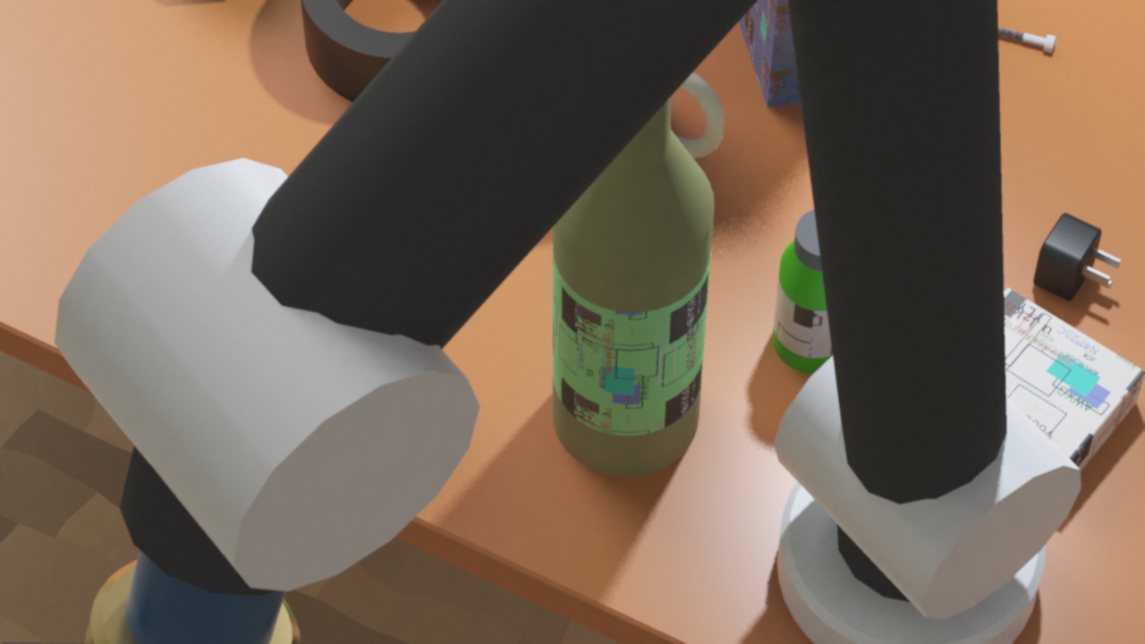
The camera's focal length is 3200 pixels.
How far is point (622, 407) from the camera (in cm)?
158.1
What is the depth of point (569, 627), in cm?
240.1
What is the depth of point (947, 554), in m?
1.461
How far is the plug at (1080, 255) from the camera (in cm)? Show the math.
Physical span ≈ 4.1 cm
Opposite edges: (1061, 297), (1095, 226)
Span in pixels = √((1095 − 1061)² + (297 − 226)²) = 79 px
Distance = focal length × physical span ÷ span in pixels = 3200 × 4.1 ÷ 79 = 166.1 cm
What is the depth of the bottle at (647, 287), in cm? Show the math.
Physical span ≈ 7.4 cm
Opposite edges: (552, 281), (707, 291)
Span in pixels = √((707 − 552)² + (291 − 281)²) = 155 px
Distance = focal length × physical span ÷ span in pixels = 3200 × 7.4 ÷ 155 = 152.8 cm
